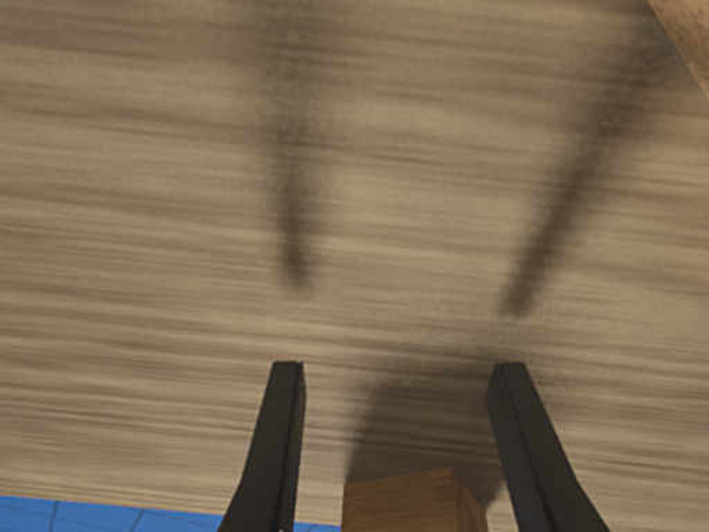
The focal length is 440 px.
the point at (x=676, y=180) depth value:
8.1 centimeters.
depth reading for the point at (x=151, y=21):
6.8 centimeters.
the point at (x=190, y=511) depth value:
19.6 centimeters.
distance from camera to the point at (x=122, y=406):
14.2 centimeters.
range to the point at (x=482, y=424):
13.7 centimeters.
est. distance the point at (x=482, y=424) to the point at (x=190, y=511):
14.1 centimeters.
